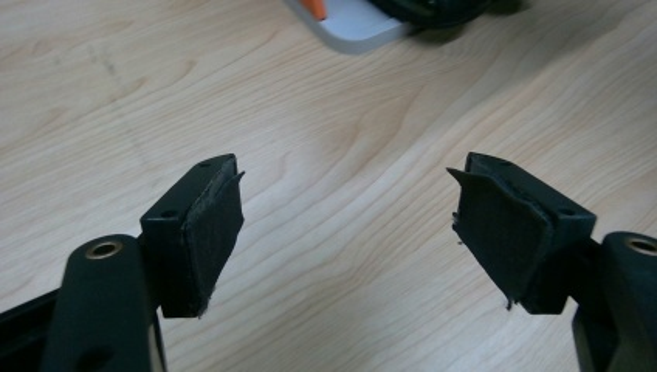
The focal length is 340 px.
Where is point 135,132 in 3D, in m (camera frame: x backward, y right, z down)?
(-0.191, -0.110, -0.030)

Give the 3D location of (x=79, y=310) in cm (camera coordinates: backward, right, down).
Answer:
(-5.5, -4.1, 2.1)

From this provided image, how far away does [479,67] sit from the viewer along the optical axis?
0.244m

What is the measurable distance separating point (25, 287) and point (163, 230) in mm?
129

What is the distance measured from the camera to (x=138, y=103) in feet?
0.662

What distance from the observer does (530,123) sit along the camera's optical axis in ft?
0.727

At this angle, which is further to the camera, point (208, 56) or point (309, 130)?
point (208, 56)

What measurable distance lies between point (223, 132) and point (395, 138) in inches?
4.06

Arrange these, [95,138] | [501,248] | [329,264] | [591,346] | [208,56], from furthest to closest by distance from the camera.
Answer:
[208,56] → [95,138] → [329,264] → [501,248] → [591,346]

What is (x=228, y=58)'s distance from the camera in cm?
22.6

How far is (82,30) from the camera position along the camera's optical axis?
0.747 feet

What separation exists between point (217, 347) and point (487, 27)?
0.293 m

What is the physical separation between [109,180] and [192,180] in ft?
0.386

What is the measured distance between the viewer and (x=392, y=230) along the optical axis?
176 millimetres

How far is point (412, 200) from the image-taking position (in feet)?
0.608

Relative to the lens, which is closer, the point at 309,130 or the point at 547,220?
the point at 547,220

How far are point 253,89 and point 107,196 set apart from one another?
0.104 meters

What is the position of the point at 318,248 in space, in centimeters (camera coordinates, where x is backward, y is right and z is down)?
(-16.8, -0.4, 3.2)

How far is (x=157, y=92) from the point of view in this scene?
207 mm

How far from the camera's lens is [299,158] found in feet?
0.632

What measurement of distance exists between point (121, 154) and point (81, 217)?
0.039 meters

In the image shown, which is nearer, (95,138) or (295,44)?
(95,138)

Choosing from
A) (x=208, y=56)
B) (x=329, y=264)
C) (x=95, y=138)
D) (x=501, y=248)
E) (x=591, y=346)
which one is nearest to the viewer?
(x=591, y=346)
